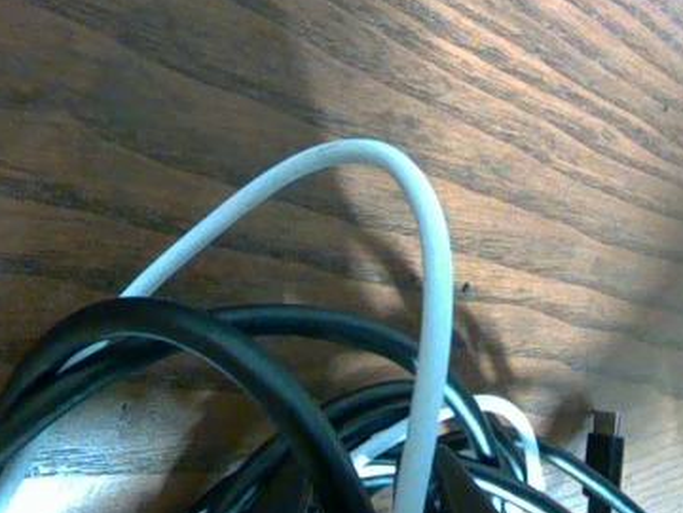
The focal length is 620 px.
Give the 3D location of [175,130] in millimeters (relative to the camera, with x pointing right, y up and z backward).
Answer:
(-23, 17, -86)

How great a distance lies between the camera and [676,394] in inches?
8.64

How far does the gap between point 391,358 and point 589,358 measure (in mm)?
84

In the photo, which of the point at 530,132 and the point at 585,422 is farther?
the point at 585,422

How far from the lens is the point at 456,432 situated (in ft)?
0.45

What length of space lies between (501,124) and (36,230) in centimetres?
8.7

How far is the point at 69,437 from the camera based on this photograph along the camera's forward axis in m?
0.09

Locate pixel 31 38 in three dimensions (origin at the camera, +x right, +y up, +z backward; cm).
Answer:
(-3.6, 2.5, -7.3)

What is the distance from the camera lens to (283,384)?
73 mm

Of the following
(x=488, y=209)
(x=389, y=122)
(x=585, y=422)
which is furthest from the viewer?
(x=585, y=422)

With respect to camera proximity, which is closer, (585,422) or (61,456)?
(61,456)

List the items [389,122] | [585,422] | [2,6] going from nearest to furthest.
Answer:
[2,6]
[389,122]
[585,422]

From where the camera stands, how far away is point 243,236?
9.7 cm

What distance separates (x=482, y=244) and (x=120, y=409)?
0.08 metres

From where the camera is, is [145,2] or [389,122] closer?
[145,2]

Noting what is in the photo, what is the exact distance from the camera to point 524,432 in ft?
0.50

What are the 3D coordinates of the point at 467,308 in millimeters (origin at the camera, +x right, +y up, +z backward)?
(28, -11, -135)

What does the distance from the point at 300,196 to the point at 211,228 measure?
1.6 centimetres

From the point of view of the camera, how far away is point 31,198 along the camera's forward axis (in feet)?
0.25

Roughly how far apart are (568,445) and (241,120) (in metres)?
0.14

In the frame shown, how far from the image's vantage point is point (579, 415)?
0.592ft

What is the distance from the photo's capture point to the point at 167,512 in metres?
0.10
